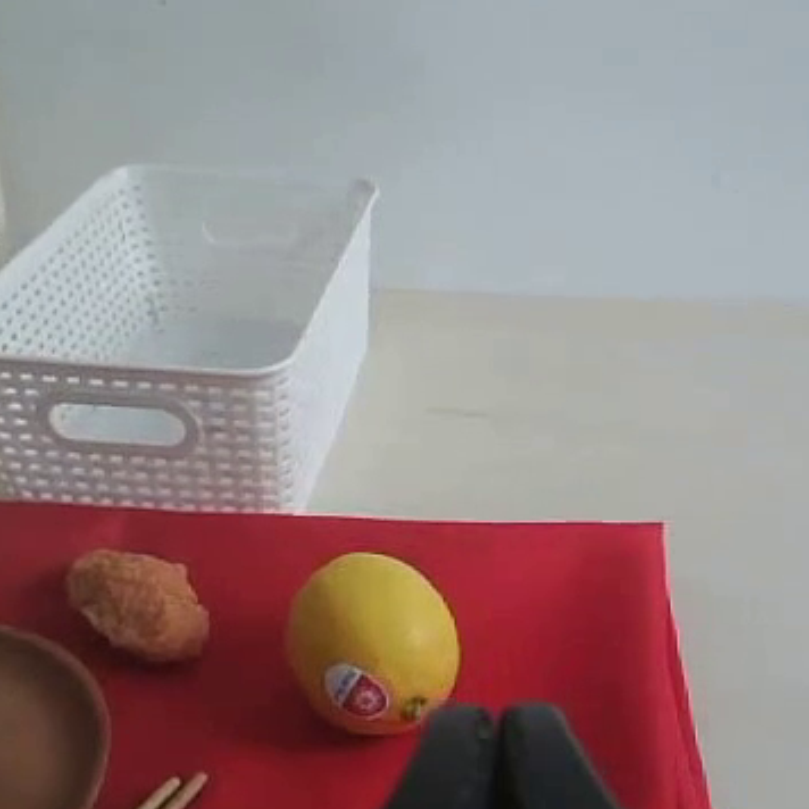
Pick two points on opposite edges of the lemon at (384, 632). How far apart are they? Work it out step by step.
True size ≈ 5.5 cm
Edge pixels: (303, 687), (441, 595)
Size in pixels = √((441 - 303)² + (687 - 595)²) = 166 px
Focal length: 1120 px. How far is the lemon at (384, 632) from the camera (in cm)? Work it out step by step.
Depth = focal length · true size / size in pixels = 1120 · 5.5 / 166 = 37.1 cm
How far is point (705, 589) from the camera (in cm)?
46.4
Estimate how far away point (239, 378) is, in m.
0.429
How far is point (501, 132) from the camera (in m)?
0.631
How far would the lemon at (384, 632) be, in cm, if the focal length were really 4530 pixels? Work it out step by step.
Depth = focal length · true size / size in pixels = 4530 · 5.5 / 166 = 150.1 cm
